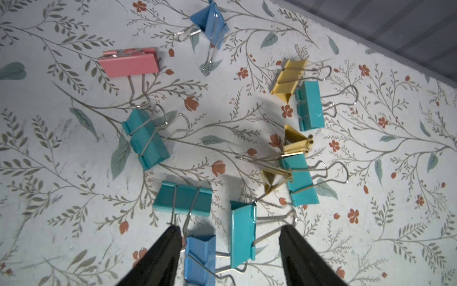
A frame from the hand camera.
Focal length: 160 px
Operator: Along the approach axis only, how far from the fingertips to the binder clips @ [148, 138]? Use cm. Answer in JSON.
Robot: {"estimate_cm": 7.0}
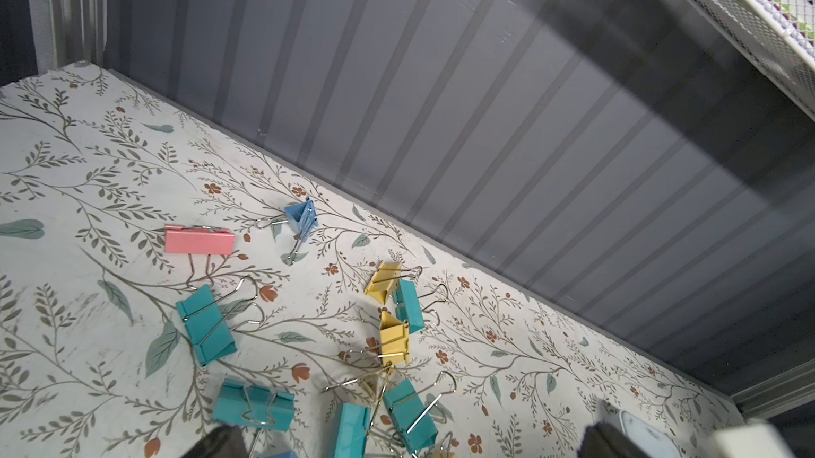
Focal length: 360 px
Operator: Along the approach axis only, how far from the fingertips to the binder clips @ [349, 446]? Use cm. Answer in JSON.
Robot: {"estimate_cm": 10.3}
